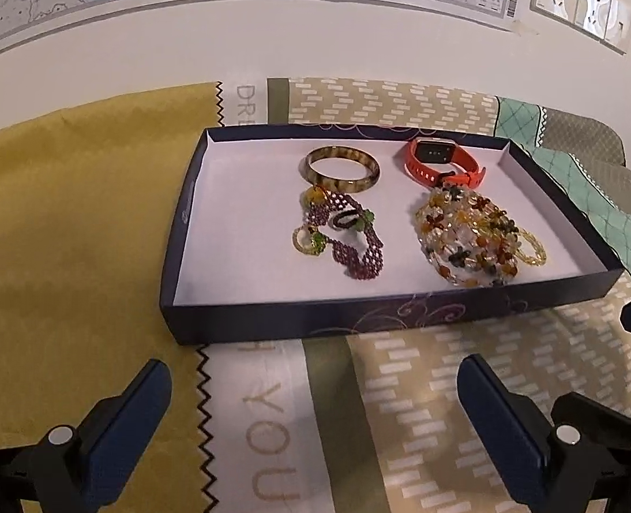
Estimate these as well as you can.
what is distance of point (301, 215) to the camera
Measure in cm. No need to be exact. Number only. 24
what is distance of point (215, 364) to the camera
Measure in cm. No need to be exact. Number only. 16
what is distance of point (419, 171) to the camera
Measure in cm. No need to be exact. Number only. 28
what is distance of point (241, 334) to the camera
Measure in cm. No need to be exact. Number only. 16
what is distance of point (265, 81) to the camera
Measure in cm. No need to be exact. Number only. 33
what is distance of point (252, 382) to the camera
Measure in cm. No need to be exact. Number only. 15
